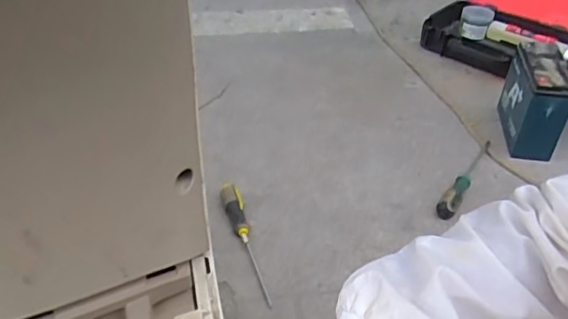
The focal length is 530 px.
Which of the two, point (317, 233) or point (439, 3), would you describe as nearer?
point (317, 233)

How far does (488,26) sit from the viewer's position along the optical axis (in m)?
1.520

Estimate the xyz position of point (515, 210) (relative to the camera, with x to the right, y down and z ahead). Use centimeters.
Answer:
(14.7, 3.3, 33.8)

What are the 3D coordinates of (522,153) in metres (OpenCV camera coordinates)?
(0.485, -0.013, 1.079)

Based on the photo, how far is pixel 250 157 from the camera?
1.030 meters

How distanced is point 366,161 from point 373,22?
69.0 cm

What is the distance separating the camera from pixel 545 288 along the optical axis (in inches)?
12.15

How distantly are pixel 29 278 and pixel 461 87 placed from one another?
1141 mm

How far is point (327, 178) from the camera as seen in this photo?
3.318 feet

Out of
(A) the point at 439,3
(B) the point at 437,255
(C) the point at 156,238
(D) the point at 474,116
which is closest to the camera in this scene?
(B) the point at 437,255

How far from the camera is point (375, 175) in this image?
1023mm

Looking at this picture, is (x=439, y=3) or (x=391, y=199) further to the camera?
(x=439, y=3)

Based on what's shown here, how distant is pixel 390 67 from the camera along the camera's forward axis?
4.399 feet

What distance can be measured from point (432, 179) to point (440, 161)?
60 millimetres

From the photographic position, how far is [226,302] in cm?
79.3

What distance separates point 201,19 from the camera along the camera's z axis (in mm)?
1564

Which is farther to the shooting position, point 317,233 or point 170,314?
point 317,233

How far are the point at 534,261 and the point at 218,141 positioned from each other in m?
0.781

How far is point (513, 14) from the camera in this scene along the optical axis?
1555mm

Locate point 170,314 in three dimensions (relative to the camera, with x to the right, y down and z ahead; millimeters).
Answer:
(-91, 125, 426)

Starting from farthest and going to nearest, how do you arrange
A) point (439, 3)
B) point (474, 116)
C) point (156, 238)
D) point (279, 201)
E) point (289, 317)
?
point (439, 3), point (474, 116), point (279, 201), point (289, 317), point (156, 238)

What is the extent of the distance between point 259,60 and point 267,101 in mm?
202

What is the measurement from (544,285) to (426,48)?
126.8cm
